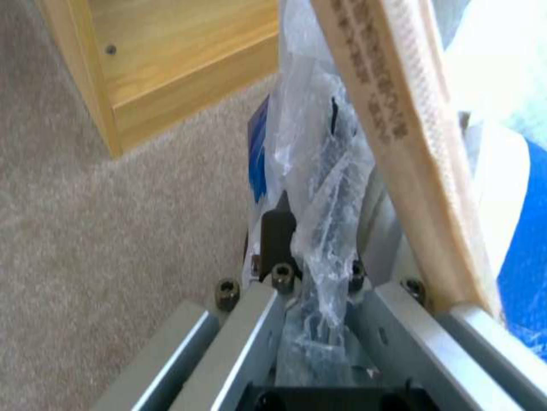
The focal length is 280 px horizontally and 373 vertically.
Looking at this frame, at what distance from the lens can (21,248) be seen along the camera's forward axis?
14.44 inches

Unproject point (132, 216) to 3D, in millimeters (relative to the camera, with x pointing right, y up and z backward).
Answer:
(-212, -10, -419)

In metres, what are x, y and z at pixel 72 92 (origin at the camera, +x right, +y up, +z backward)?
(-0.331, 0.143, -0.455)

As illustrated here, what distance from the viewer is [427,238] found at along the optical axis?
0.234ft

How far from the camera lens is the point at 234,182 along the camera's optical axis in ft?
1.611

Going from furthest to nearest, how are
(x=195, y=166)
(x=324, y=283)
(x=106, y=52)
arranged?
(x=195, y=166)
(x=106, y=52)
(x=324, y=283)

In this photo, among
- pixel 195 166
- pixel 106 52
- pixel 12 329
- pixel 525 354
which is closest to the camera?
pixel 525 354

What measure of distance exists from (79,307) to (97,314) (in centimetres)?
2.3

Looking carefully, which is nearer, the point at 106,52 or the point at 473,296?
the point at 473,296

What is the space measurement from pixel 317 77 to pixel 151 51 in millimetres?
385

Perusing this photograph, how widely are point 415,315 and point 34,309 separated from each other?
0.444 metres

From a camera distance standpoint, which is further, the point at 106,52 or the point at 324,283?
the point at 106,52

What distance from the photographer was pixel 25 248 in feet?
1.208

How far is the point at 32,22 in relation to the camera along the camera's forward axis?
18.87 inches

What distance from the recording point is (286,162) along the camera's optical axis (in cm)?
11.9

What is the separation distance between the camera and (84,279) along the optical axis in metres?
0.374

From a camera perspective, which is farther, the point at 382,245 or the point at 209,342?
the point at 382,245

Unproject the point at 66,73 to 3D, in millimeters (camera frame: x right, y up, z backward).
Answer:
(-347, 169, -462)

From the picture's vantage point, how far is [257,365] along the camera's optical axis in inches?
3.01

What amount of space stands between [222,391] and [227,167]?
17.72 inches

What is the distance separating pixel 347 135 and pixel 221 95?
0.461m

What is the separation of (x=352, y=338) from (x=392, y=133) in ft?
0.195

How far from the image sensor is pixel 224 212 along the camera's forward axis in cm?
46.7
